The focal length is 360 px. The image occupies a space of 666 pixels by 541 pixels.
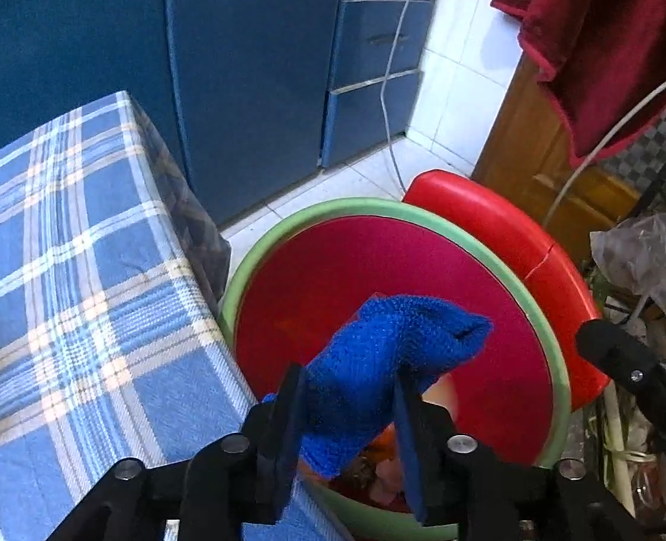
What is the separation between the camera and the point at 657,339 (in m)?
0.453

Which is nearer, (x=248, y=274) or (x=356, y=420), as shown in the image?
(x=356, y=420)

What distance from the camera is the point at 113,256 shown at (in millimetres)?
165

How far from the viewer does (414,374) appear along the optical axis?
0.114 metres

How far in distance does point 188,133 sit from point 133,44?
0.719 ft

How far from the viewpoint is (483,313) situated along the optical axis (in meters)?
0.305

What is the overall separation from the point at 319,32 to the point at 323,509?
0.795 meters

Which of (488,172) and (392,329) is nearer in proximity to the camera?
(392,329)

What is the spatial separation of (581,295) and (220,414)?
0.296 meters

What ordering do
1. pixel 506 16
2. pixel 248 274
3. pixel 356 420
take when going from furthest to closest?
pixel 506 16 → pixel 248 274 → pixel 356 420

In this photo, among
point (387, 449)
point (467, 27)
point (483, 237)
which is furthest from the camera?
point (467, 27)

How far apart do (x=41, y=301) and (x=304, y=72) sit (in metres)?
0.722

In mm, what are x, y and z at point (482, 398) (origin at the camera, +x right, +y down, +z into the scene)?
(144, 124, 317)

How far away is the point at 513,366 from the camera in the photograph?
0.277 metres

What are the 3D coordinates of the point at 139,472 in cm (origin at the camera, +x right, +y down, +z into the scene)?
(-4.4, 4.5, 6.4)

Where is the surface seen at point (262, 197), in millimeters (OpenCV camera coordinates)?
(-181, -186, 907)

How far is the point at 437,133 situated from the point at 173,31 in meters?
0.910

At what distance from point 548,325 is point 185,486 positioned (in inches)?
10.82

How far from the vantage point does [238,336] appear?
20.9cm

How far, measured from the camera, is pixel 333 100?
0.832 metres

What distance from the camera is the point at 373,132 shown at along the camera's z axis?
3.433ft

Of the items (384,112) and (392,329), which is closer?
(392,329)

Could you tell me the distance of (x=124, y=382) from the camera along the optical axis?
131mm
